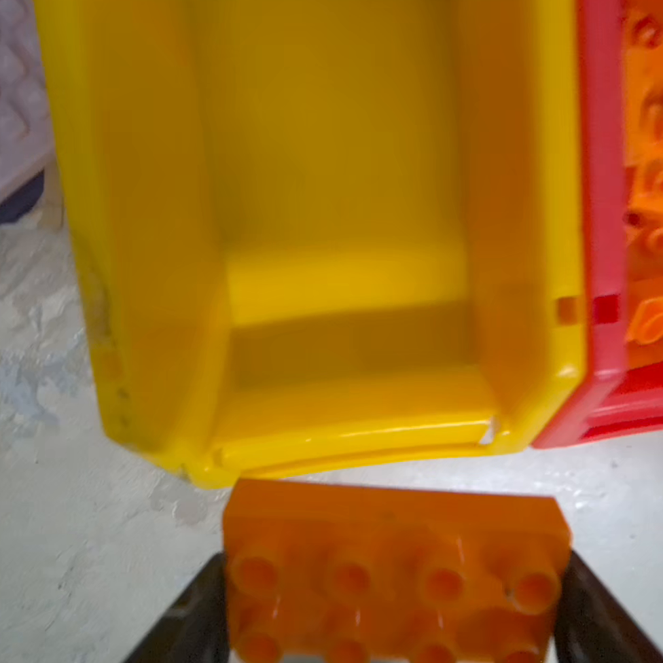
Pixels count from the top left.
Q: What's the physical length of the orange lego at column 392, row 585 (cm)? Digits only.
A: 6.1
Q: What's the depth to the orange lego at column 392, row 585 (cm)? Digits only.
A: 8.6
